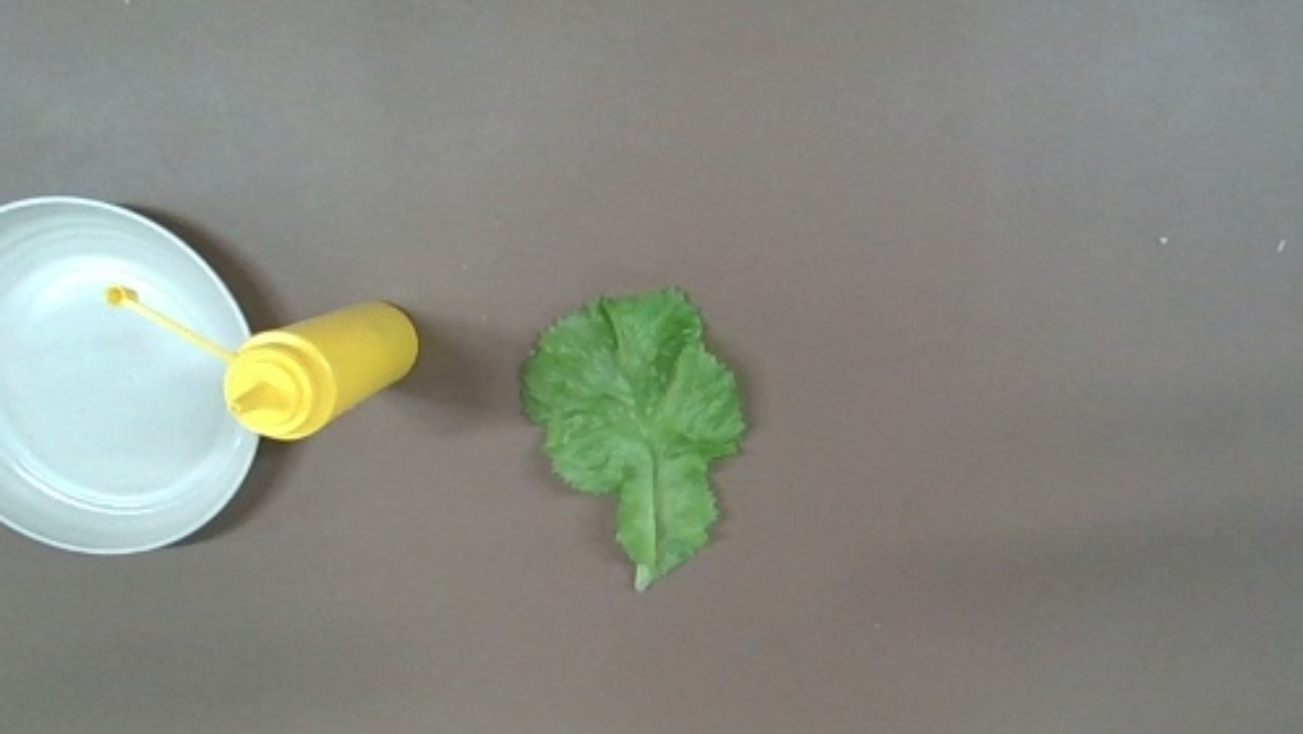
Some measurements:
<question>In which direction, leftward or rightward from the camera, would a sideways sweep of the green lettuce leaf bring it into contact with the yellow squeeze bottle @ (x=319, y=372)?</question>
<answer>Leftward.</answer>
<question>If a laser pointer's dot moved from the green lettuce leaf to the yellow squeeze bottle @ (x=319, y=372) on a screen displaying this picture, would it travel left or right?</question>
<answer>Left.</answer>
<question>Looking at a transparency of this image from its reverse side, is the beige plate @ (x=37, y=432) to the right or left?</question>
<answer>Right.</answer>
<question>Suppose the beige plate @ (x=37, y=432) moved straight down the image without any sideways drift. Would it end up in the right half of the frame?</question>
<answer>No.</answer>
